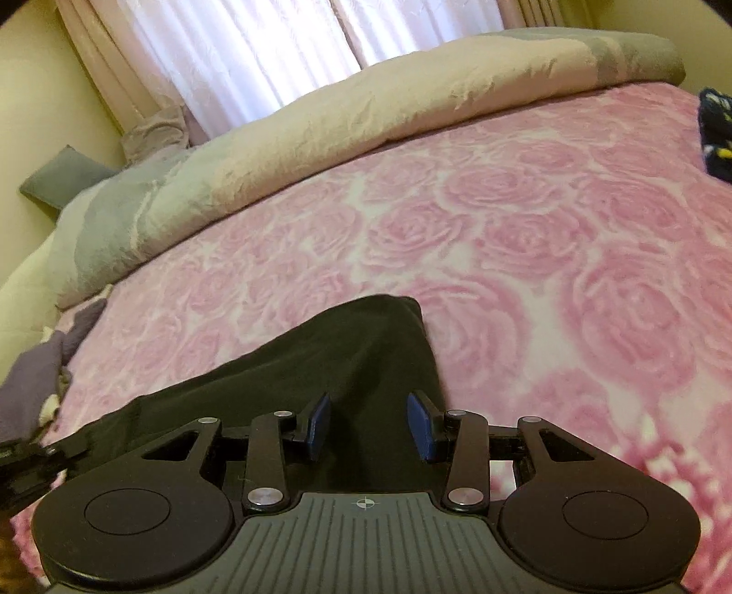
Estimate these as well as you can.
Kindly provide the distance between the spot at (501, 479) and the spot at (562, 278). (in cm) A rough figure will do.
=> About 17 cm.
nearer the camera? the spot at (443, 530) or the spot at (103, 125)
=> The spot at (443, 530).
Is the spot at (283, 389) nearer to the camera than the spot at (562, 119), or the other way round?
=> The spot at (283, 389).
